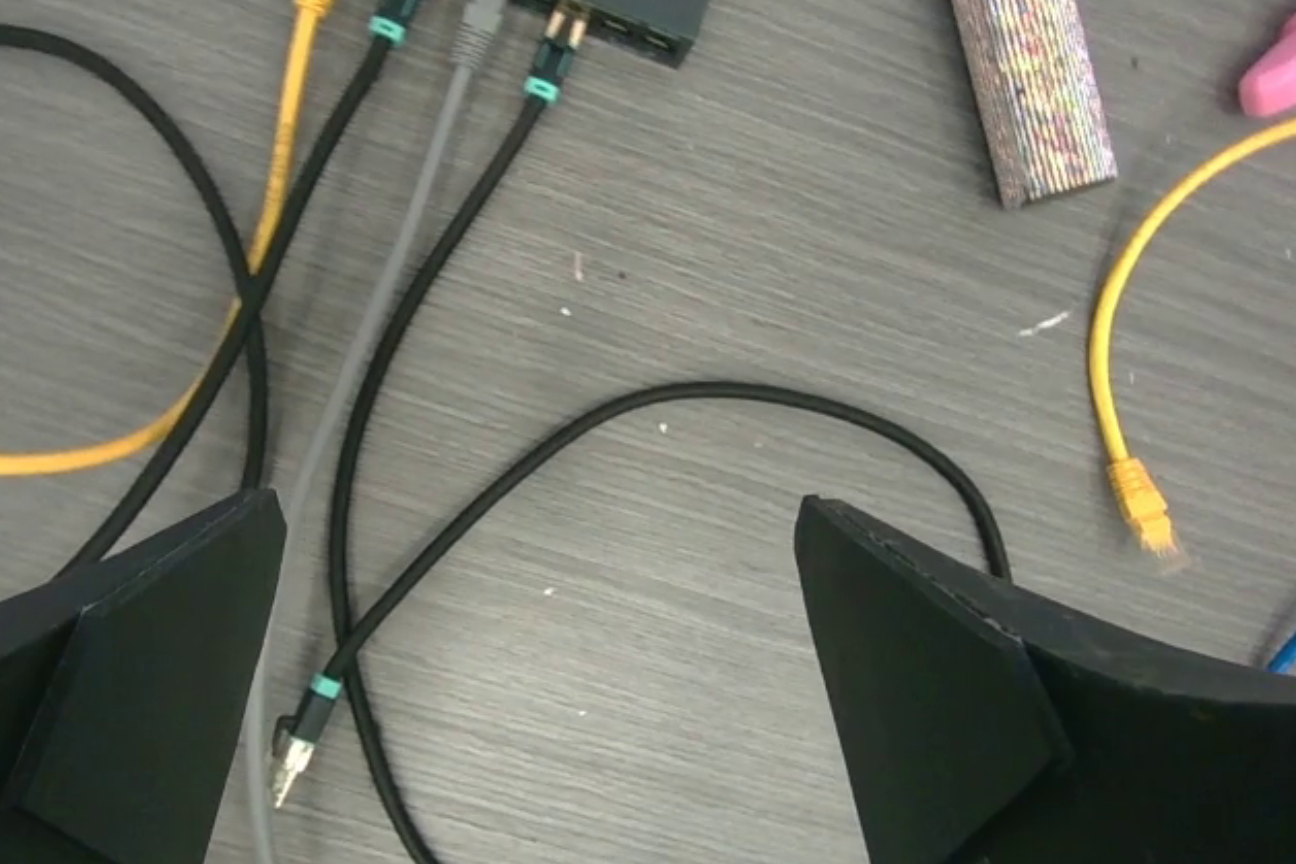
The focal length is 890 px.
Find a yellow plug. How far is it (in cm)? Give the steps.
Pixel: (1134, 485)
Edges: (1125, 460), (1163, 555)
Size in the image = sqrt((1163 - 1125)^2 + (555 - 460)^2) = 102 px
Real size: about 3.8 cm
Depth = focal length * real size / size in the image = 890 * 3.8 / 102 = 33.2 cm
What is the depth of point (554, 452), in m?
0.323
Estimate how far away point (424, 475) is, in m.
0.321
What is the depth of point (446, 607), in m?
0.320
